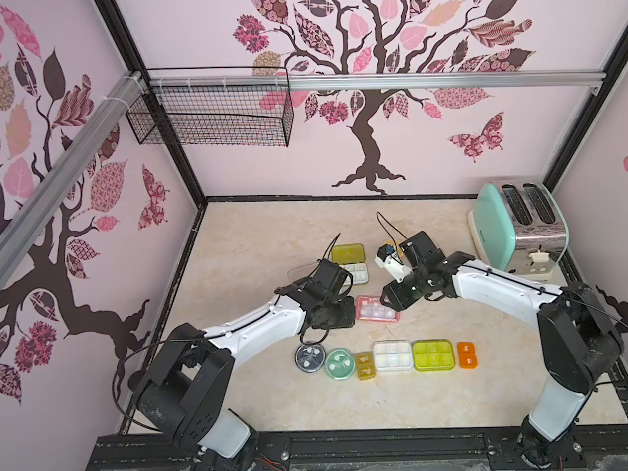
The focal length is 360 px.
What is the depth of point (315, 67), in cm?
93.5
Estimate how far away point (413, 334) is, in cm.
92.8
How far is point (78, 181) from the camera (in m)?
0.731
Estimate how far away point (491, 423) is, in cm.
79.8
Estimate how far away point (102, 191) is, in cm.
80.1
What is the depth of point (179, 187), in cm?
115.7
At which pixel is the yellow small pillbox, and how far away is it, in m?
(366, 369), 0.845 m
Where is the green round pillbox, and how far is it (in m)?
(339, 363), 0.864 m
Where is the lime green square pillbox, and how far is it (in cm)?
(429, 355), 88.1 cm
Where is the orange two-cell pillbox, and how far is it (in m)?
(468, 359), 0.864 m
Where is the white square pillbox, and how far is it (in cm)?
(391, 355), 87.9 cm
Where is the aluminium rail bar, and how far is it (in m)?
(589, 80), 0.947 m
